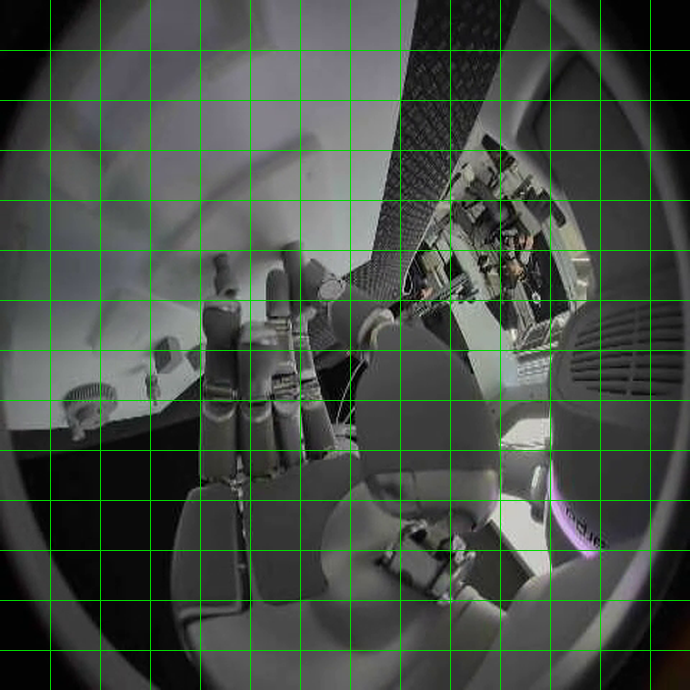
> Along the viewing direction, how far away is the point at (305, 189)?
94 mm
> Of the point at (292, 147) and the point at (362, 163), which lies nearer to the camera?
The point at (292, 147)
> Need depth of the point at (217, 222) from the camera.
78 mm
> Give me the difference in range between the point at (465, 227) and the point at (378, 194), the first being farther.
1828 mm
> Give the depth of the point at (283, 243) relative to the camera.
123 mm
